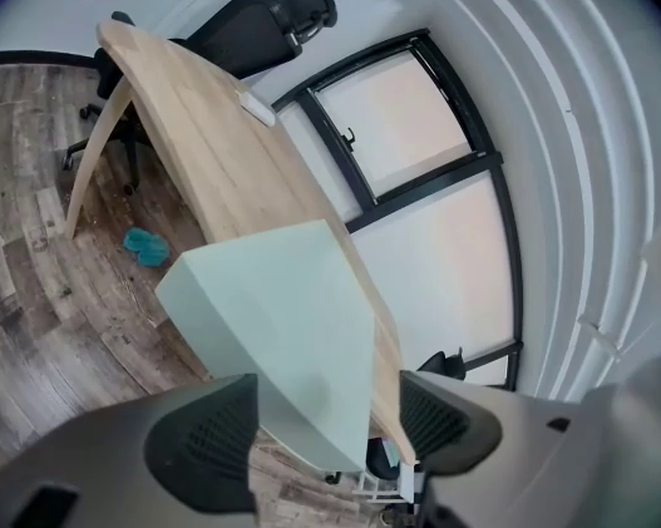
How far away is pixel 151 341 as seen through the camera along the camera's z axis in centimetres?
51.4

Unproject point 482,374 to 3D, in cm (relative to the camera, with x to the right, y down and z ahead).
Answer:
(153.8, 106.0, 140.9)

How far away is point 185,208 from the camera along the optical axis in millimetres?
917

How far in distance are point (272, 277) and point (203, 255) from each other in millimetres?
60

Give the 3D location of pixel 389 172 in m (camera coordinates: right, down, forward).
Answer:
(0.342, -0.538, 1.042)

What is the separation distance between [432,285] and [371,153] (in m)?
0.939

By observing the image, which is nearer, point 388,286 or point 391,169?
point 391,169

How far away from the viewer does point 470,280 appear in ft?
3.840

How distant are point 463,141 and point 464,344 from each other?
153.5 centimetres

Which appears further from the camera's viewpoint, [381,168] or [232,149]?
[381,168]

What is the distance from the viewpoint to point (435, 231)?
1110 millimetres

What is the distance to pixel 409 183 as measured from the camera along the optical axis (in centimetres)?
101.3

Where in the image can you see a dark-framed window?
(414, 128)

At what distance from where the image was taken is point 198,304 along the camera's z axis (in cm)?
9.1

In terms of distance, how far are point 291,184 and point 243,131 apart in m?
0.172

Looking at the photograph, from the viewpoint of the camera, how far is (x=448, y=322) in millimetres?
1317

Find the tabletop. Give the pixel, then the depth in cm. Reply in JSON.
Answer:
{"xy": [195, 128], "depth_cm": 21.5}

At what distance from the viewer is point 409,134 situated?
943 millimetres

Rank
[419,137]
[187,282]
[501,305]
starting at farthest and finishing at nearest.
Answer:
[501,305]
[419,137]
[187,282]
